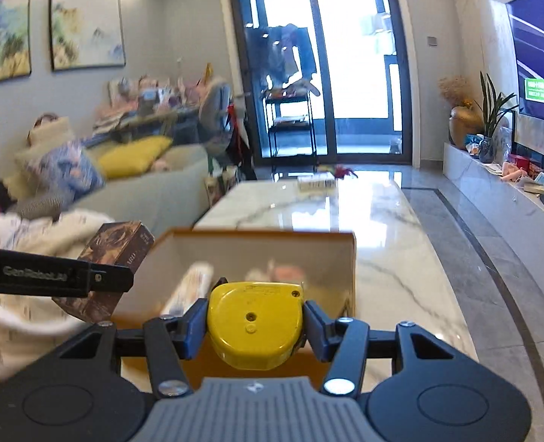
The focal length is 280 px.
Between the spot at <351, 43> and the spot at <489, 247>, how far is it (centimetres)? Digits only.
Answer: 237.6
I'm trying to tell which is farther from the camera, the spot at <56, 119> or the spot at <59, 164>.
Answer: spot at <56, 119>
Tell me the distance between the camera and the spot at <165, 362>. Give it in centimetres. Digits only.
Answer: 6.3
